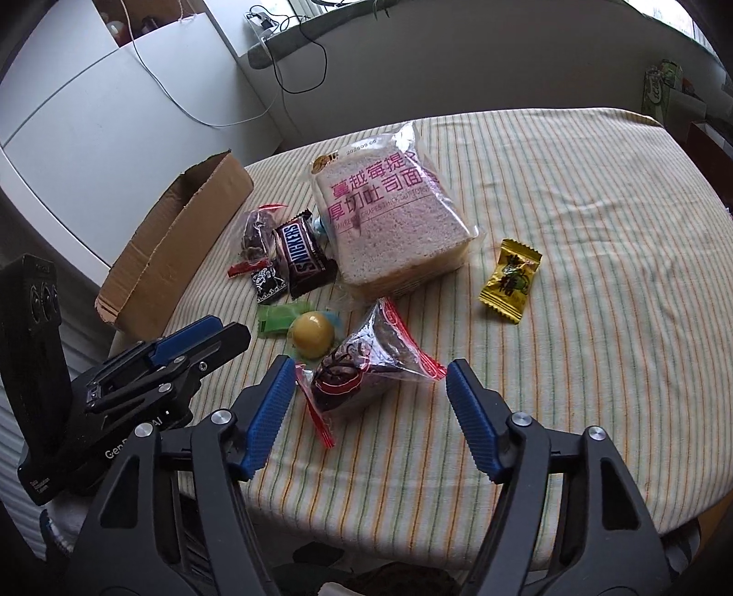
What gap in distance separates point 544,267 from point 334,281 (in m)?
0.145

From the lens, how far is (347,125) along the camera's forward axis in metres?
0.685

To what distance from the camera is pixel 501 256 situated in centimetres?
15.9

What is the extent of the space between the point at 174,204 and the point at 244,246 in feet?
0.871

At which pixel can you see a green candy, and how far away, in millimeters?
(279, 318), 198 millimeters

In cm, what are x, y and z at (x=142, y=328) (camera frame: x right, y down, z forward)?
(-23.7, 4.1, 22.5)

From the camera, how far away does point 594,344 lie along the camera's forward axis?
0.385 ft

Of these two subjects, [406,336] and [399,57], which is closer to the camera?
[406,336]

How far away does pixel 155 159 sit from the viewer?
0.389 m

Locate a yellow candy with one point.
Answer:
(511, 279)

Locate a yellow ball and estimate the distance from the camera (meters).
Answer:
[314,339], 0.168 meters

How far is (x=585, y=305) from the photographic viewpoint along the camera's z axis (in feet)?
0.428

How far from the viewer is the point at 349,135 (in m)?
0.335

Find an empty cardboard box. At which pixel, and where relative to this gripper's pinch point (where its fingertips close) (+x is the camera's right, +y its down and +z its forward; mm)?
(179, 242), offset (-206, -87, 125)

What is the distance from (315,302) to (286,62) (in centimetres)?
70.5

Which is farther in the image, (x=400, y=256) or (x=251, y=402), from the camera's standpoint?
(x=400, y=256)

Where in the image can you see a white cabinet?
(92,114)

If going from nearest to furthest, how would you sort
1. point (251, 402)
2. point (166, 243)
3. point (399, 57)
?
point (251, 402) → point (166, 243) → point (399, 57)

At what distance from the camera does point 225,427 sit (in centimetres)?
6.7

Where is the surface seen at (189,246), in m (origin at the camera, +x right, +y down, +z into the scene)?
(-0.201, -0.049, 0.270)

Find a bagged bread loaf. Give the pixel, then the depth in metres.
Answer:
[390, 220], 0.160 metres

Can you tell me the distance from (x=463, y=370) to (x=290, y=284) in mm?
150

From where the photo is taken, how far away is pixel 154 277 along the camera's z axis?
231 mm
